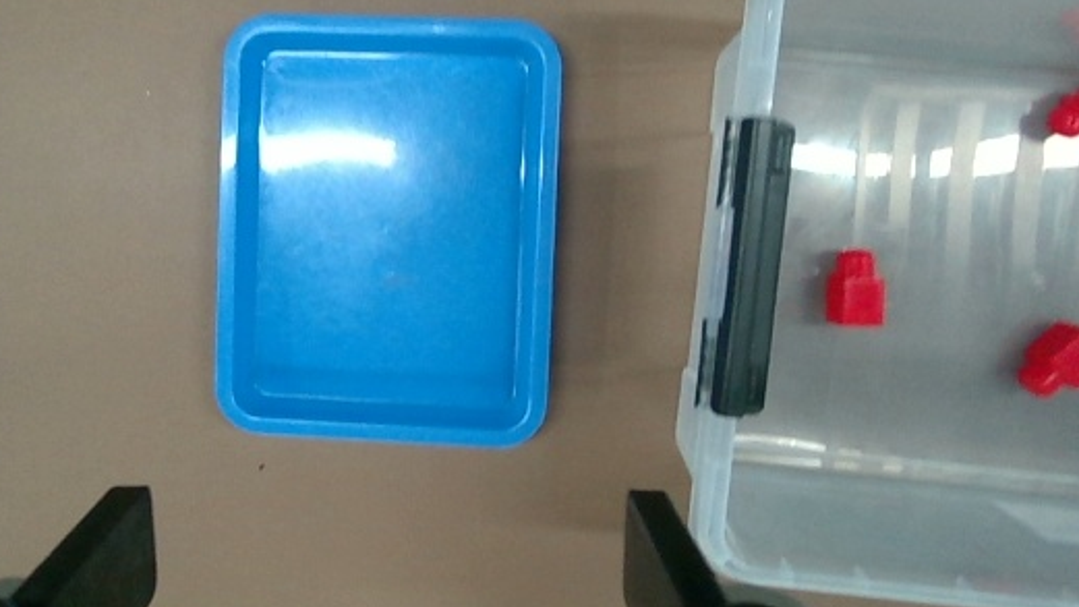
<question>Give your best guess for how wide the blue tray at (384, 255) is. (Unit: centimetres) No need to be exact. Digits only.</question>
<answer>26</answer>
<question>So how long's the red block at (854, 303)? (Unit: centimetres) No need to be exact. Digits only.</question>
<answer>6</answer>
<question>How much distance lies between the red block at (854, 303) and the box at (881, 463), point to point? (Unit: centimetres) No need to be exact. Digits only.</question>
<answer>14</answer>
